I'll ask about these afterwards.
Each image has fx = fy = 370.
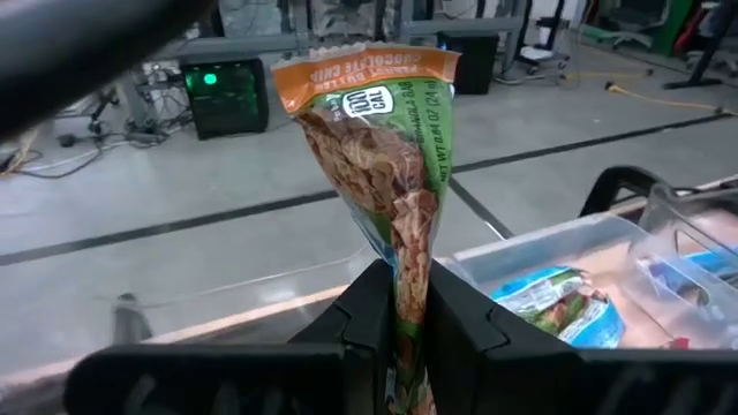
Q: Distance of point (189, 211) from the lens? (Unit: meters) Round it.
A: 1.9 metres
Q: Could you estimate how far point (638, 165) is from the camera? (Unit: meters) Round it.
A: 2.4 metres
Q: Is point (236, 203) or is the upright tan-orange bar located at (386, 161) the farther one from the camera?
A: point (236, 203)
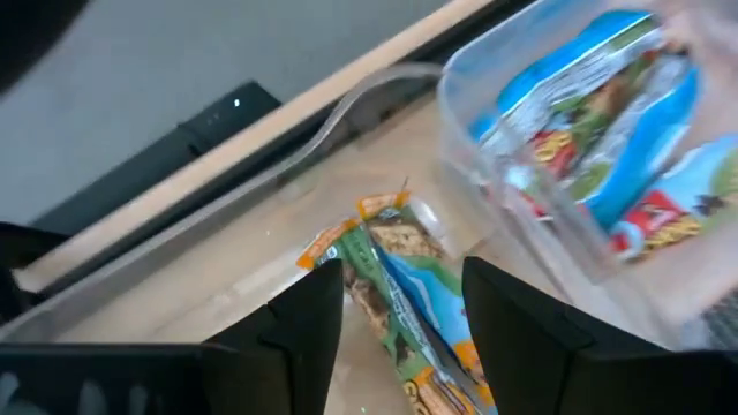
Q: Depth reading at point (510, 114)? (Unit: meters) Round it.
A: 0.2 metres
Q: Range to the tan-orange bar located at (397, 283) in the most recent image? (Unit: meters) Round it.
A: 0.2 metres
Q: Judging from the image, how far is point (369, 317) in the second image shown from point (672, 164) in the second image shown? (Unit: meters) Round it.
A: 0.2 metres
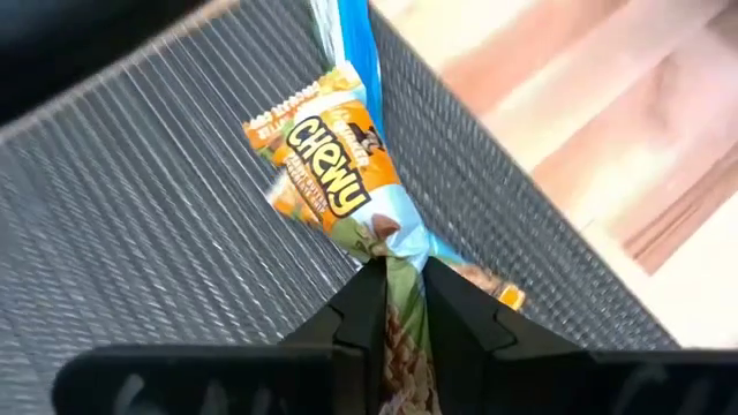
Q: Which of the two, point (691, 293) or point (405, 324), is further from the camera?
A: point (691, 293)
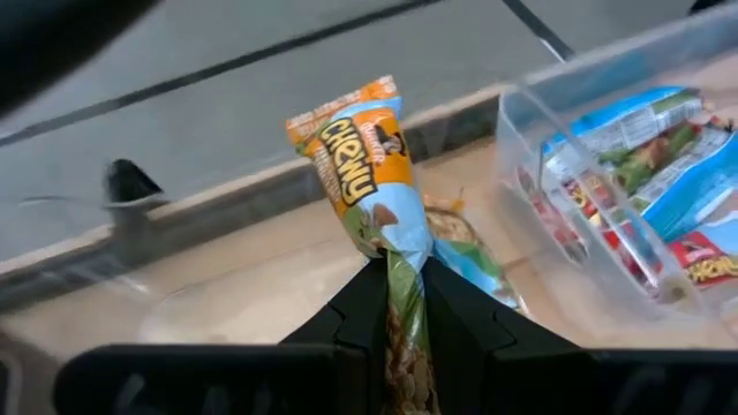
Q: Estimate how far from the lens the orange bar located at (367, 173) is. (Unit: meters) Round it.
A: 0.1 metres
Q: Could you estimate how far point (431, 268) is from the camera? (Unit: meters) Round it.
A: 0.1 metres
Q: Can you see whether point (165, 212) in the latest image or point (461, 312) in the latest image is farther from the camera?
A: point (165, 212) in the latest image
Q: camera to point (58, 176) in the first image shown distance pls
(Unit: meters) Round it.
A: 2.1 metres
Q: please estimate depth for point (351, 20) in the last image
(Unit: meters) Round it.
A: 1.8 metres
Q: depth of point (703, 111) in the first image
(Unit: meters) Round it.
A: 3.1 metres
